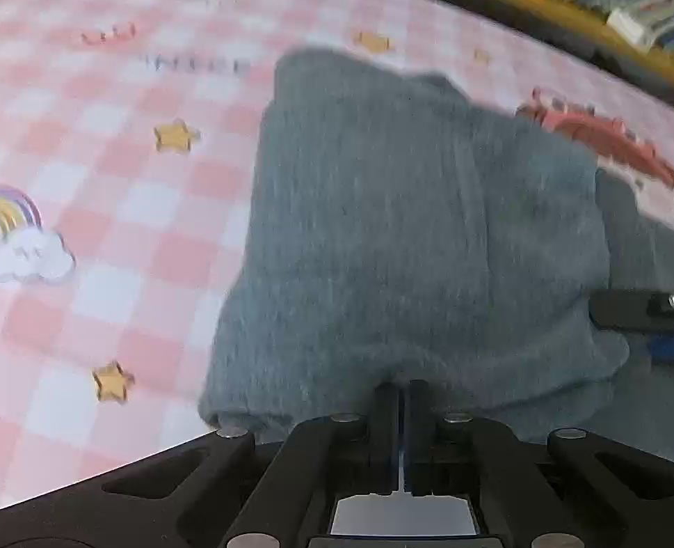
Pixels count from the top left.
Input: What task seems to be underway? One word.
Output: Folding
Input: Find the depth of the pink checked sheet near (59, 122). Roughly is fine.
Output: The camera sees the pink checked sheet near (59, 122) at a depth of 25cm.
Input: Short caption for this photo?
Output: Robot gripper handling grey cloth
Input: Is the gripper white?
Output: No, it's black
